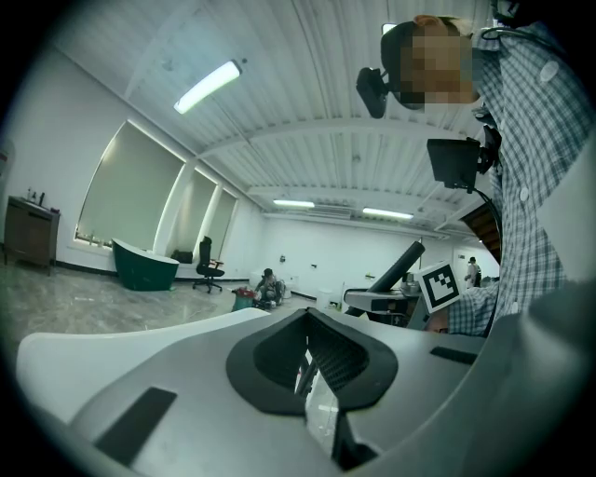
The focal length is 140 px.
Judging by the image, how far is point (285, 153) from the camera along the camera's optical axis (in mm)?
2582

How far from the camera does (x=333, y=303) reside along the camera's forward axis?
4.273m

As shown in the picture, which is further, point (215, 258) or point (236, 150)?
point (215, 258)

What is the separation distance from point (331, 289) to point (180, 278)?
14.486 feet

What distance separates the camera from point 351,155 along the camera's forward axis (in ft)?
7.392

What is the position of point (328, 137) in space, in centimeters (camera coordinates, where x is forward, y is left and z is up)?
(200.5, -44.1, 163.8)

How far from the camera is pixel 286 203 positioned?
4.137 metres

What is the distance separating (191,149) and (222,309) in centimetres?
346.0

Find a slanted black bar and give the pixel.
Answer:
(407, 263)

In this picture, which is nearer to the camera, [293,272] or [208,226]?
[208,226]

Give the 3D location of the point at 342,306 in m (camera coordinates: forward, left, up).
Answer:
(3.771, -1.190, -2.022)

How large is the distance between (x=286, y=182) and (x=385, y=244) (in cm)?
369.4

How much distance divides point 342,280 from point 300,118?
14.562 feet

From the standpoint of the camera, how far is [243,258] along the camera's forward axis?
15.808ft

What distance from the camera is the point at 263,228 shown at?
5.655 m

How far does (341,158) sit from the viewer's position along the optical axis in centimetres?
241.6

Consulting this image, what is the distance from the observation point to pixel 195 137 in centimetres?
225.7

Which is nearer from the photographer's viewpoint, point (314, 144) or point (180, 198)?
point (314, 144)
